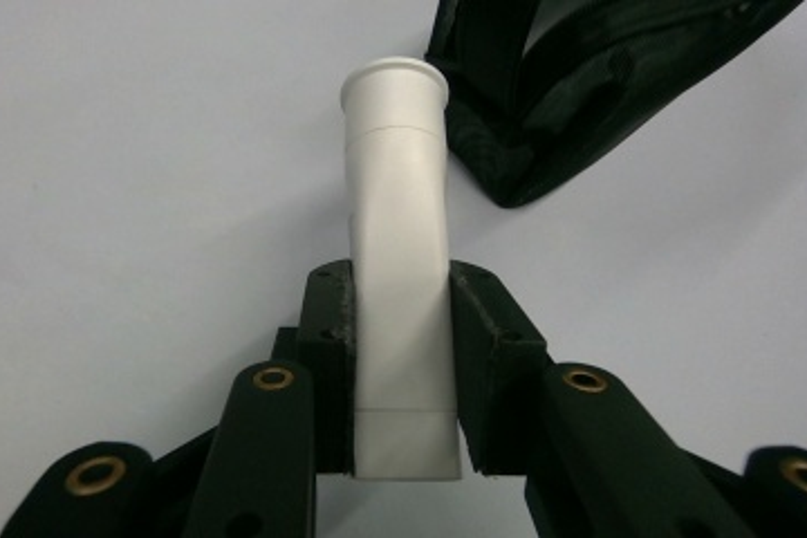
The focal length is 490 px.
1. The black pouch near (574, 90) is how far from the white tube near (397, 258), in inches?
3.0 inches
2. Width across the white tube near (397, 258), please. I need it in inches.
0.7 inches
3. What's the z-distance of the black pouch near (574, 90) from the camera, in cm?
13.1 centimeters
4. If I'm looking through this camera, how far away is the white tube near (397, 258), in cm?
9.8 centimeters
